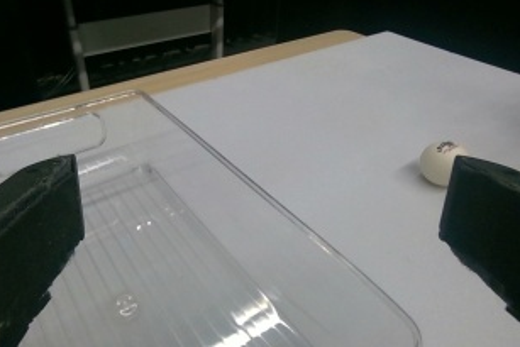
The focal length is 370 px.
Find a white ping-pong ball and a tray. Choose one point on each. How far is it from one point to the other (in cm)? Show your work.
White ping-pong ball: pixel (439, 154), depth ≈ 32.0 cm
Tray: pixel (200, 268), depth ≈ 25.9 cm
Offset across the image ≈ 21.9 cm
Depth offset = 32.0 − 25.9 = 6.1 cm
Total distance = √(offset across the image² + depth offset²) = √(21.9² + 6.1²) = 22.7 cm
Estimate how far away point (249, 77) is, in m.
0.537
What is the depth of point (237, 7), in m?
2.500
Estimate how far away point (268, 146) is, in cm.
39.1
